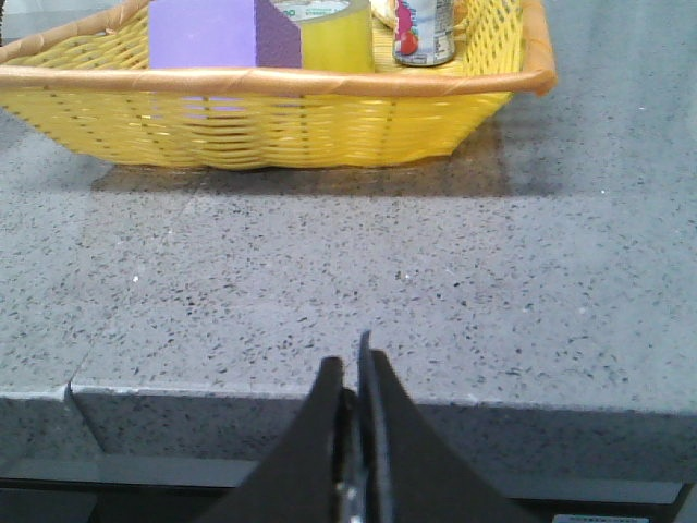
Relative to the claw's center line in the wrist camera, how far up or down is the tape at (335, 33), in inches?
Jog 3.1 inches up.
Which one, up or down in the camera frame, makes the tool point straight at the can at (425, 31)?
Move up in the image.
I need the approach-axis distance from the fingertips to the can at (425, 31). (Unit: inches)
12.9 inches or so.
